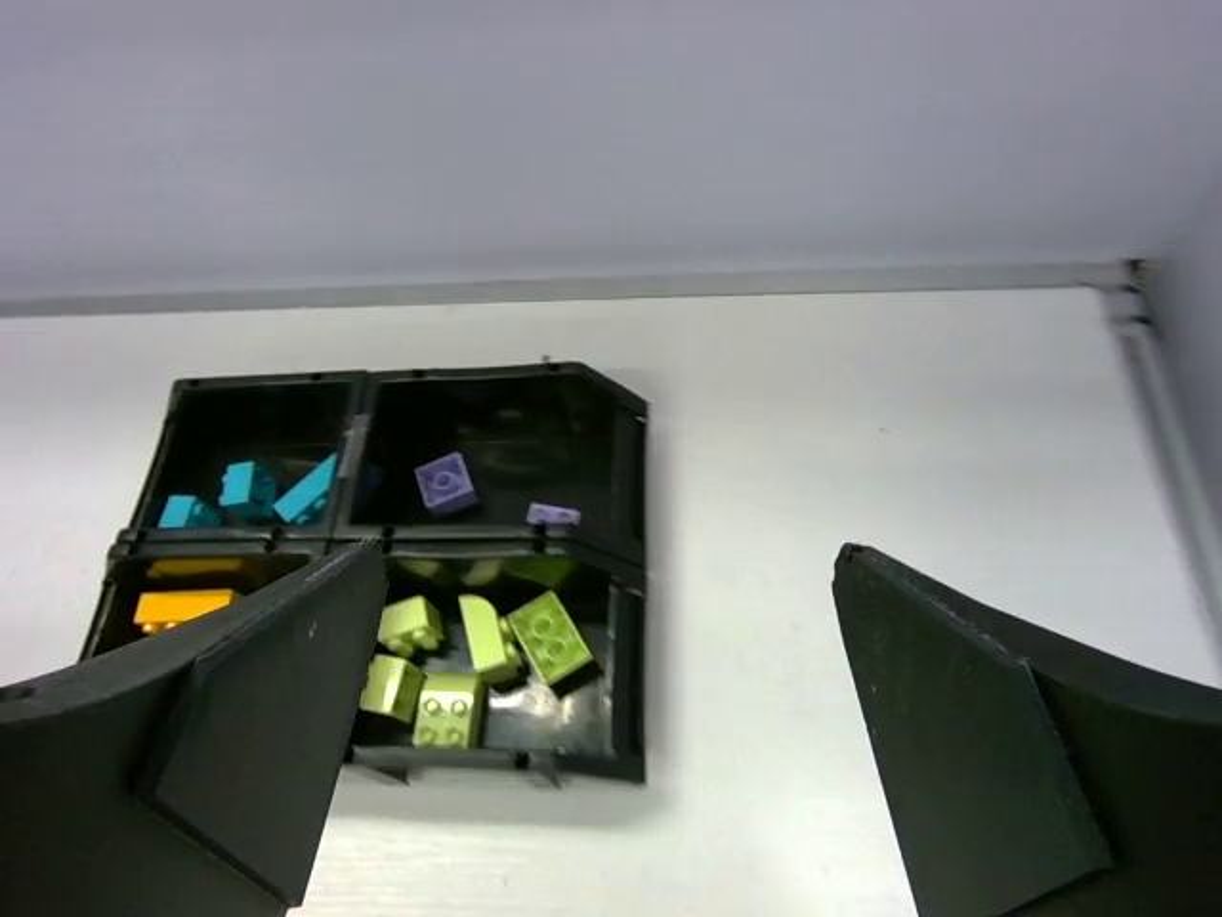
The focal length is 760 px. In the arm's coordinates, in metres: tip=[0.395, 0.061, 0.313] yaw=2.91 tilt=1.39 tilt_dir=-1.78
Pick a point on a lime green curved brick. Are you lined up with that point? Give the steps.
Lime green curved brick: at (548, 639)
Going straight down, the gripper lands at: (679, 778)
Offset right in the picture ≈ -0.072 m
Offset up in the picture ≈ 0.075 m
Picture right, in the arm's axes = (cos(yaw), sin(yaw)) = (cos(2.91), sin(2.91)) = (-0.973, 0.230)
Picture up, in the arm's axes = (-sin(yaw), cos(yaw)) = (-0.230, -0.973)
Move = offset right * picture right + offset up * picture up = -0.072 * (-0.973, 0.230) + 0.075 * (-0.230, -0.973) = (0.053, -0.090) m
Goal = tip + move = (0.395, 0.061) + (0.053, -0.090) = (0.448, -0.029) m
Length of the move = sqrt(0.053^2 + (-0.090)^2) = 0.104 m
Lined up (within 0.02 m)? 0.104 >= 0.02, so no
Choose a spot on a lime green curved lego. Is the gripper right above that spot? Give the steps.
Lime green curved lego: at (489, 639)
Going straight down, the gripper lands at: (679, 778)
Offset right in the picture ≈ -0.105 m
Offset up in the picture ≈ 0.073 m
Picture right, in the arm's axes = (cos(yaw), sin(yaw)) = (cos(2.91), sin(2.91)) = (-0.973, 0.230)
Picture up, in the arm's axes = (-sin(yaw), cos(yaw)) = (-0.230, -0.973)
Move = offset right * picture right + offset up * picture up = -0.105 * (-0.973, 0.230) + 0.073 * (-0.230, -0.973) = (0.085, -0.095) m
Goal = tip + move = (0.395, 0.061) + (0.085, -0.095) = (0.480, -0.034) m
Length of the move = sqrt(0.085^2 + (-0.095)^2) = 0.127 m
Lined up (within 0.02 m)? 0.127 >= 0.02, so no
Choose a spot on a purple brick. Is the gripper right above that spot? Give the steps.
Purple brick: at (447, 491)
Going straight down, the gripper lands at: (679, 778)
Offset right in the picture ≈ -0.144 m
Offset up in the picture ≈ 0.177 m
Picture right, in the arm's axes = (cos(yaw), sin(yaw)) = (cos(2.91), sin(2.91)) = (-0.973, 0.230)
Picture up, in the arm's axes = (-sin(yaw), cos(yaw)) = (-0.230, -0.973)
Move = offset right * picture right + offset up * picture up = -0.144 * (-0.973, 0.230) + 0.177 * (-0.230, -0.973) = (0.099, -0.205) m
Goal = tip + move = (0.395, 0.061) + (0.099, -0.205) = (0.494, -0.144) m
Length of the move = sqrt(0.099^2 + (-0.205)^2) = 0.228 m
Lined up (within 0.02 m)? 0.228 >= 0.02, so no
